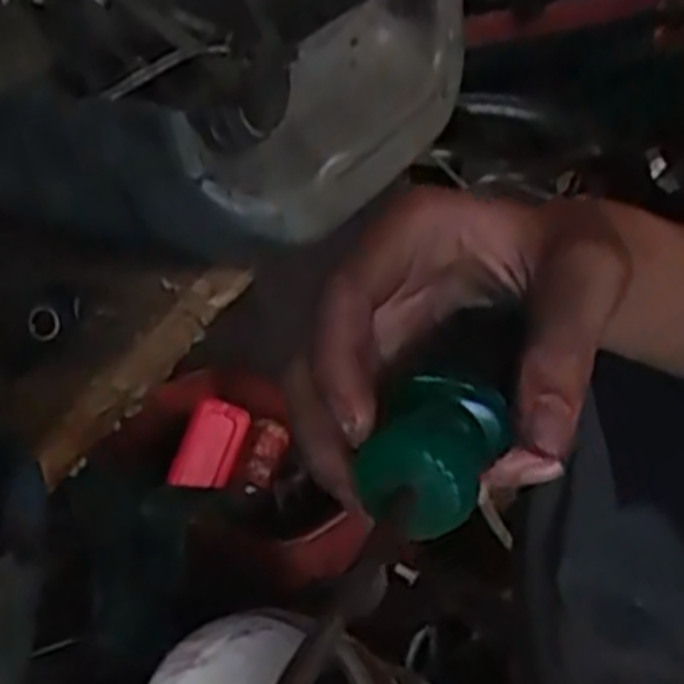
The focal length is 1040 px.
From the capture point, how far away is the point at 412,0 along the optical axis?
725 millimetres

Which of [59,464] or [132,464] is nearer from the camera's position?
[59,464]

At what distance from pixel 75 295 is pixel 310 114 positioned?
0.606 ft

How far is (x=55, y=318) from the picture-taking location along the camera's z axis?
2.055 ft

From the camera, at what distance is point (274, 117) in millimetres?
620

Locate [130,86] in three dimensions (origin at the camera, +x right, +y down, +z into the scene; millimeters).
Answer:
(-162, -195, 794)

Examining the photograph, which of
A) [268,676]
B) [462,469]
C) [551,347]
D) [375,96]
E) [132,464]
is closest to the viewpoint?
[462,469]

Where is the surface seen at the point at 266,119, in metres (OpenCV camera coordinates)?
(-0.044, -0.130, 0.613)

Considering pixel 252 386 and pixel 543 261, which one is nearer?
pixel 543 261

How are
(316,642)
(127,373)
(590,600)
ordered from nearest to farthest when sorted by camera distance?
(316,642) → (590,600) → (127,373)

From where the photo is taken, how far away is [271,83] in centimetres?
63.2

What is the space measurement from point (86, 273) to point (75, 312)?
0.069 meters

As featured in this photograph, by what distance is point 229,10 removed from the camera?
80.5 centimetres

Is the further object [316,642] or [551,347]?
[551,347]

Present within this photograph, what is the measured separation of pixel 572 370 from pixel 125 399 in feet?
1.248

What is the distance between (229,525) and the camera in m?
0.968

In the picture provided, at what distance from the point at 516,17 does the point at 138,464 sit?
24.03 inches

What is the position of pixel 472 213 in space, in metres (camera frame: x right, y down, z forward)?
(0.038, -0.037, 0.307)

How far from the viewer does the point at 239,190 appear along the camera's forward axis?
61.9 cm

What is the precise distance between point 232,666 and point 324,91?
1.441 ft

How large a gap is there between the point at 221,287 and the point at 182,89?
0.730ft

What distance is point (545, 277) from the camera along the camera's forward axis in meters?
0.297

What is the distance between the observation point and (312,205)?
65.6 cm
